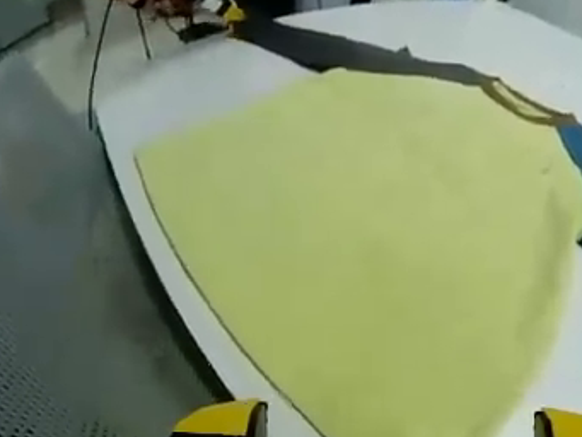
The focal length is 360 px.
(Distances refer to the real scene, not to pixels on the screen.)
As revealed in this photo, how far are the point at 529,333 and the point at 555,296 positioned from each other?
3.7 cm

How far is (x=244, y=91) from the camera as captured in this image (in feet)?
1.344

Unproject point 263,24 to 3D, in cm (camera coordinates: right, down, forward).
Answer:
(-7.2, -35.6, 60.8)

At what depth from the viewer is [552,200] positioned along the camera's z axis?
0.800 ft

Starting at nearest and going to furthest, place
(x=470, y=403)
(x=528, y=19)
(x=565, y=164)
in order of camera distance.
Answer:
(x=470, y=403)
(x=565, y=164)
(x=528, y=19)

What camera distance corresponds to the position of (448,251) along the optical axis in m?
0.225

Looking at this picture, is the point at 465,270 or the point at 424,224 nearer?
the point at 465,270

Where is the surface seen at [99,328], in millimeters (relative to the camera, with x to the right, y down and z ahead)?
(-131, 66, 207)

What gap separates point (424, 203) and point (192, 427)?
0.224 m

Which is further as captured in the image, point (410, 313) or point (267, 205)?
point (267, 205)

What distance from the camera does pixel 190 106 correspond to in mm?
398

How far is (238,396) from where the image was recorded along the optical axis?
0.178m

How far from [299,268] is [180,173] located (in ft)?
0.494

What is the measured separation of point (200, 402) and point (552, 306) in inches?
8.89

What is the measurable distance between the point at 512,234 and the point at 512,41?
584 mm

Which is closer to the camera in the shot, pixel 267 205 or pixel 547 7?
pixel 267 205

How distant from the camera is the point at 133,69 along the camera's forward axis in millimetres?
525

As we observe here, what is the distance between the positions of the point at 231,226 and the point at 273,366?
0.360ft

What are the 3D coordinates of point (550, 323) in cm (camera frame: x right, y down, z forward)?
(15.9, 6.6, 17.6)

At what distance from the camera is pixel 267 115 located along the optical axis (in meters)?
0.363

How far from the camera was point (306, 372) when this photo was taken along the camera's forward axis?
0.594 ft

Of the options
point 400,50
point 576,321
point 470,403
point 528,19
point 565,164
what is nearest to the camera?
point 470,403

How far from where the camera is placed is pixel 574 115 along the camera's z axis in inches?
14.37
